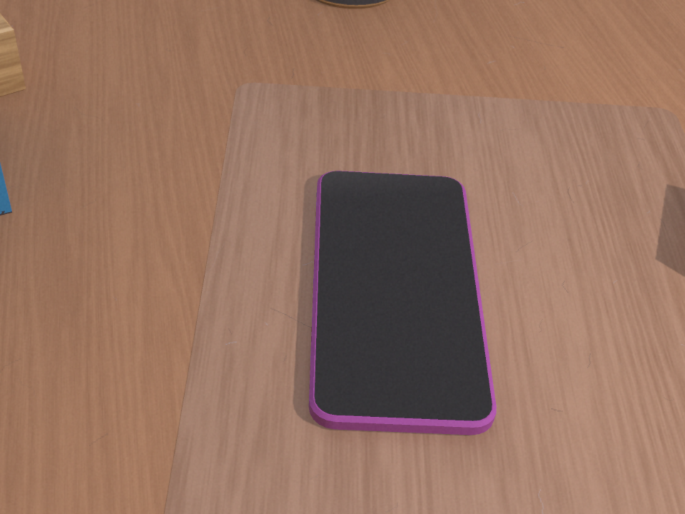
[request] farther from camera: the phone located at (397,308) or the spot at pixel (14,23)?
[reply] The spot at pixel (14,23)
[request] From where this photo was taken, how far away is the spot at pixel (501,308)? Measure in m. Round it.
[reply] Approximately 0.42m
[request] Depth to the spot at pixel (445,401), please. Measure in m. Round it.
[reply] Approximately 0.37m
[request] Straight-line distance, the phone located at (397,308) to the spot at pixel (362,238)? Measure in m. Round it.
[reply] Approximately 0.05m
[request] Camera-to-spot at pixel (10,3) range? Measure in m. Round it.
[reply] Approximately 0.58m
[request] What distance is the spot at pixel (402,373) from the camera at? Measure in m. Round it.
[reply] Approximately 0.38m
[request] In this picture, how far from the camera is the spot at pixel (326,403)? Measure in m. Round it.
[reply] Approximately 0.36m
